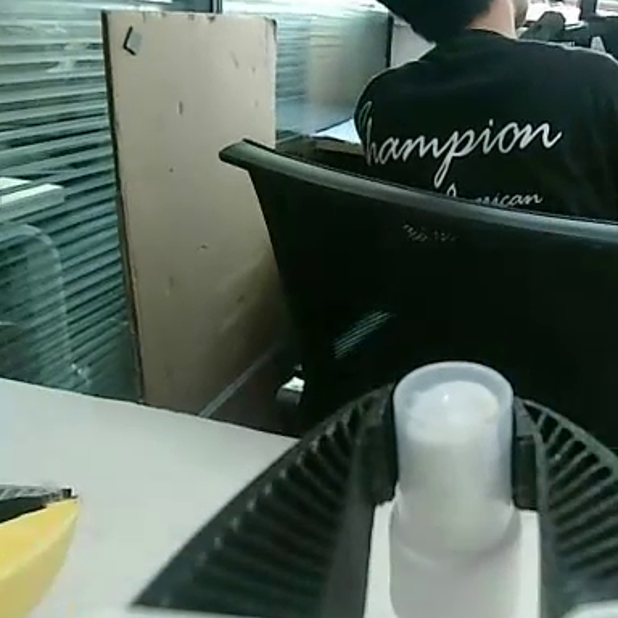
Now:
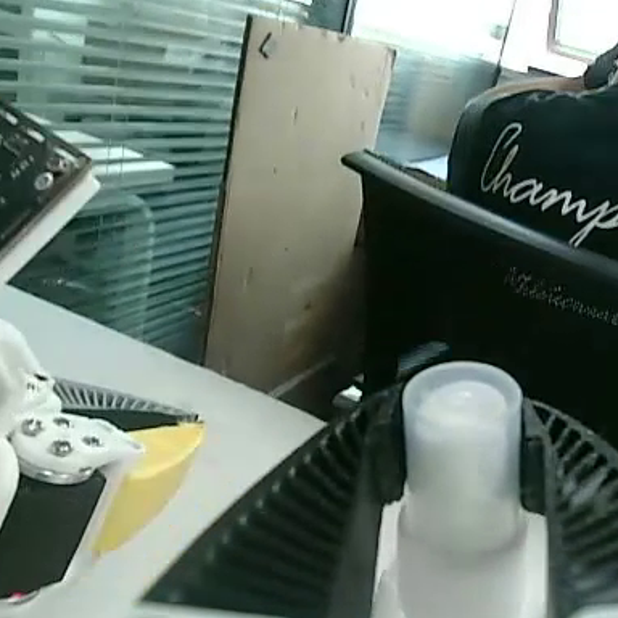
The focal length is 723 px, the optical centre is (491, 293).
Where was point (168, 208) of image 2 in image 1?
[68, 230]
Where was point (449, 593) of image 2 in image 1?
moved
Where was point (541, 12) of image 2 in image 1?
out of view
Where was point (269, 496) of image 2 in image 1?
on the gripper
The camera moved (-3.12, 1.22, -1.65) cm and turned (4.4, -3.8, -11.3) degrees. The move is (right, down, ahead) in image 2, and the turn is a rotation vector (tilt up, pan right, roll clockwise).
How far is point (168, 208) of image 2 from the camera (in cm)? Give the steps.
Match in image 1: (68, 230)
Lens distortion: small
Without the rotation = (68, 230) rotated by (-4.4, 3.8, 11.3) degrees = (147, 213)
Disparity in x = 147 - 168 = -21 px
Pixels from centre = 147 - 491 = -344 px
Depth = (focal length * move right - pixels from centre * move ahead) / disparity = (723 * (-3.12) - (-344) * (-1.65)) / (-21) = (-2255.76 - 567.6) / (-21) = -2823.36 / (-21) = 134.4 cm
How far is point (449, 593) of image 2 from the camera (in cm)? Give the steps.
Match in image 1: it moved, so can't triangulate
Depth by eye ~ 13.6 cm
